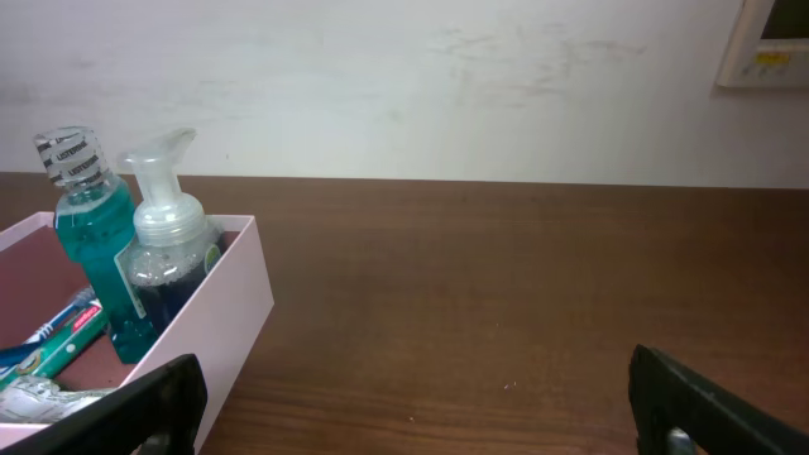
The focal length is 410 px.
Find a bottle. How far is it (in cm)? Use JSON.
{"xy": [94, 225], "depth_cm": 26.2}
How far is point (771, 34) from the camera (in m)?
0.483
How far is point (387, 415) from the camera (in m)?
0.279
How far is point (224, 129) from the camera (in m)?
0.623
